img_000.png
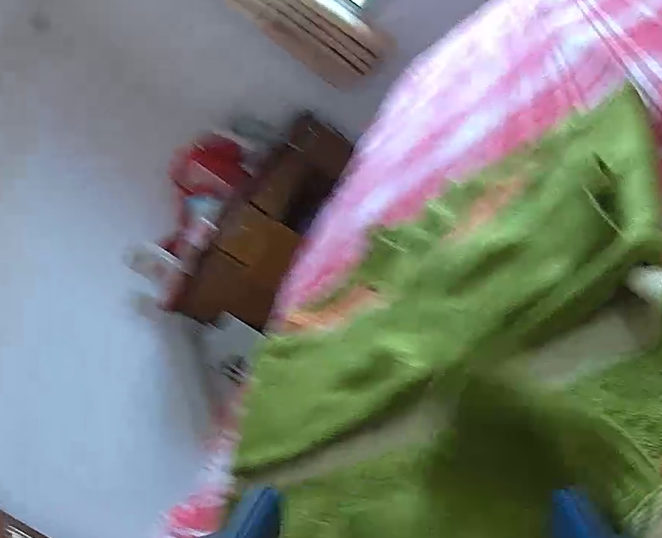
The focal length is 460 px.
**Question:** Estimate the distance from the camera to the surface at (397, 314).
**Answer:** ~316 mm

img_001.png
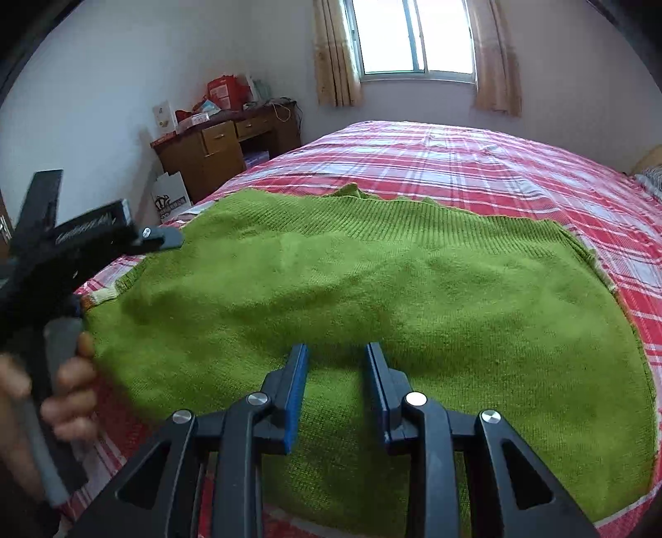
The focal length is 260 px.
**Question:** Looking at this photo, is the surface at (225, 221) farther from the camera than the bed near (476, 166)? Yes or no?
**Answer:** no

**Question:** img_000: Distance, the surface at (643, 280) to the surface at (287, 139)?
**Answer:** ~2268 mm

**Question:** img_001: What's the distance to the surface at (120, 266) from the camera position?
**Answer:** ~258 mm

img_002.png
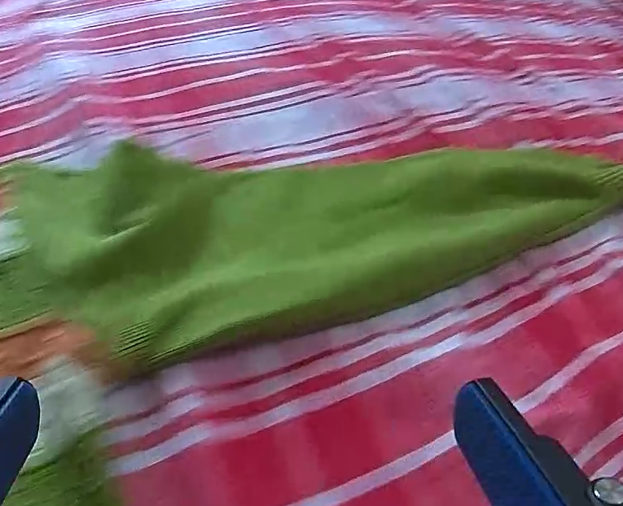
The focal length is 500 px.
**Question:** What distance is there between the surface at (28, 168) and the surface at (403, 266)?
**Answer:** ~251 mm

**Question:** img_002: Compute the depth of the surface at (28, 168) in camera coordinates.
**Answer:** ~299 mm

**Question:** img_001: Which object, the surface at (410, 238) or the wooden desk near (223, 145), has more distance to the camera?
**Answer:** the wooden desk near (223, 145)

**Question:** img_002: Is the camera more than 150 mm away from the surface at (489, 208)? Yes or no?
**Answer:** yes

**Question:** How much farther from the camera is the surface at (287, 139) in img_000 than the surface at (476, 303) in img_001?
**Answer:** 2155 mm

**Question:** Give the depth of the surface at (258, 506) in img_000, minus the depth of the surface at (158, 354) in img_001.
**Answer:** -30 mm

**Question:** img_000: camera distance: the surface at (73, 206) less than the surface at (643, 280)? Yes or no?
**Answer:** no

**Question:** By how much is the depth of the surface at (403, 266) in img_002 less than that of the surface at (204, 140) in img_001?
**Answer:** 943 mm

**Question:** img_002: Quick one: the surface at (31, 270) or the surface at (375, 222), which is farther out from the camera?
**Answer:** the surface at (375, 222)

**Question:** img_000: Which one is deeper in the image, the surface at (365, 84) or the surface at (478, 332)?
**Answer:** the surface at (365, 84)

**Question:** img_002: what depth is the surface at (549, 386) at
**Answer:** ~217 mm

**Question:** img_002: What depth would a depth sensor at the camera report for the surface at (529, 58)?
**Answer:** ~517 mm

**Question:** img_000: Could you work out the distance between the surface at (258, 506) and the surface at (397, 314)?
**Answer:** ~229 mm

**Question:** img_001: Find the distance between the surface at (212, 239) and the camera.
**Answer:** ~218 mm

